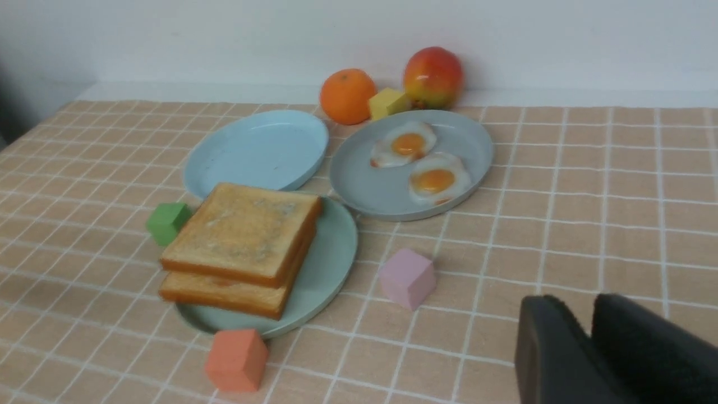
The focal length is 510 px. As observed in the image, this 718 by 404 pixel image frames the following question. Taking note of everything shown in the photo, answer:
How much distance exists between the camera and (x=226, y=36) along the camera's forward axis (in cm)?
76.9

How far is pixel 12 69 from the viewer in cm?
100.7

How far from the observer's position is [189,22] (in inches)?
30.52

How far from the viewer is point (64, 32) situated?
88.3 centimetres

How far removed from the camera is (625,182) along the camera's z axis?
50.4cm

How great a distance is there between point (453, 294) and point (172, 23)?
0.625m

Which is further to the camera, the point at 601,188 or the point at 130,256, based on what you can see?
the point at 130,256

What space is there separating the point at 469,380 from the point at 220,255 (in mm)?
242

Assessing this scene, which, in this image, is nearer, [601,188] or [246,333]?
[246,333]

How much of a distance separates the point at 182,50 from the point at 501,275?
2.097 ft

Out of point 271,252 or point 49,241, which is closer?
point 271,252

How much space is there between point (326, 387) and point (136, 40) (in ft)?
2.290

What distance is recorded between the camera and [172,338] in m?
0.477

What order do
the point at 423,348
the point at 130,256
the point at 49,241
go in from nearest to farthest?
the point at 423,348 → the point at 130,256 → the point at 49,241

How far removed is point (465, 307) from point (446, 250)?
0.224 feet

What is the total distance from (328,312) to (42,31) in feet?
2.655

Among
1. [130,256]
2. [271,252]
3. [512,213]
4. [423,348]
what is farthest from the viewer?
[130,256]

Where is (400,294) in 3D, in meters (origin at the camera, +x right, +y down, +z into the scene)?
(0.026, 0.072, 0.436)

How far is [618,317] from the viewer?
9.7 centimetres

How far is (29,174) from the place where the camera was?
0.764 m

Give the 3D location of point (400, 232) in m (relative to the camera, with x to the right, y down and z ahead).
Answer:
(0.031, 0.022, 0.516)

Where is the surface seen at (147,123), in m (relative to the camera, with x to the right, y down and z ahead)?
(-0.350, -0.139, 0.804)

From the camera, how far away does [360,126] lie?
676 millimetres
